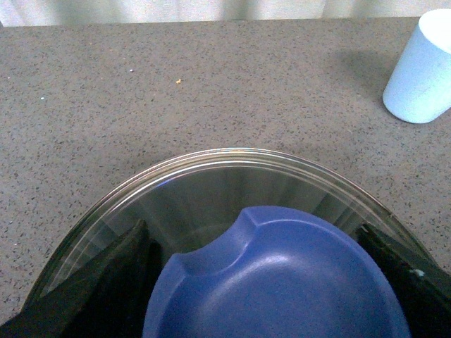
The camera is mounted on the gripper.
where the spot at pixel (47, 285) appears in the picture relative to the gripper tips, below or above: below
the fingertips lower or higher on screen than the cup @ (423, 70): lower
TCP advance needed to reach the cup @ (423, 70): 17.6 centimeters
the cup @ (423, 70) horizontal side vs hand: right
